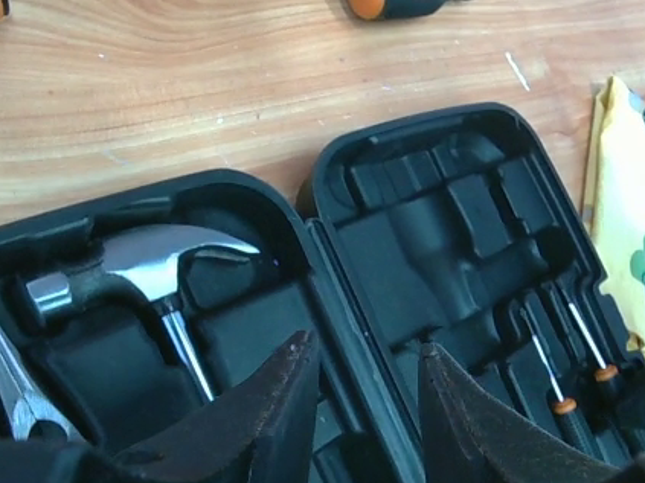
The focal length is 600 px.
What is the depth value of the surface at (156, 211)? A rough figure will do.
The range from the camera to the surface at (156, 211) is 20 centimeters.
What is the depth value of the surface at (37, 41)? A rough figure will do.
The range from the camera to the surface at (37, 41) is 23 centimeters.
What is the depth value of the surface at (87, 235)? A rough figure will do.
The range from the camera to the surface at (87, 235) is 19 centimeters.
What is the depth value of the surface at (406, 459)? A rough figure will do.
The range from the camera to the surface at (406, 459) is 22 centimeters.
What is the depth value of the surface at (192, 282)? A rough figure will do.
The range from the camera to the surface at (192, 282) is 20 centimeters.
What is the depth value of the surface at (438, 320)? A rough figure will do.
The range from the camera to the surface at (438, 320) is 25 centimeters.
